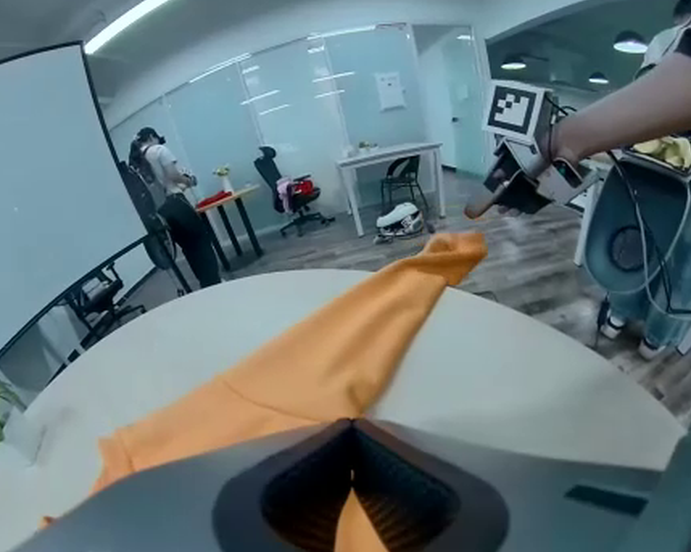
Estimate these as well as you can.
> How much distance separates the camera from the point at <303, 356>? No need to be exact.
about 0.23 m
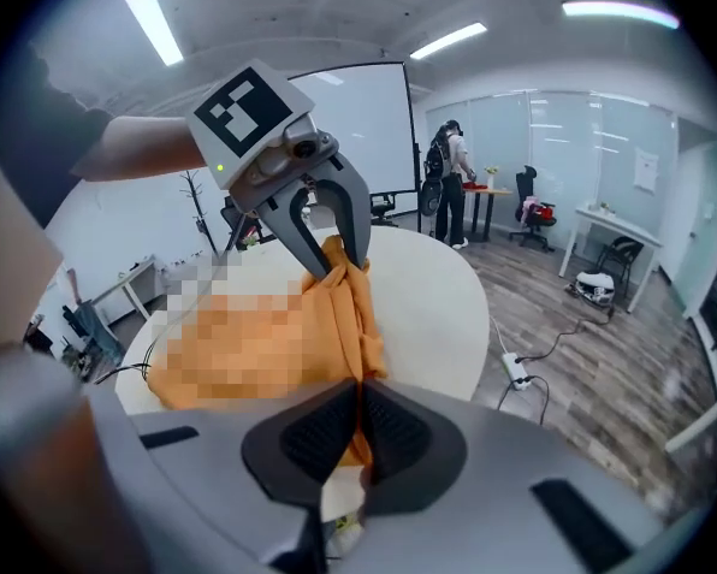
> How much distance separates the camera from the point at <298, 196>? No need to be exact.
about 0.16 m
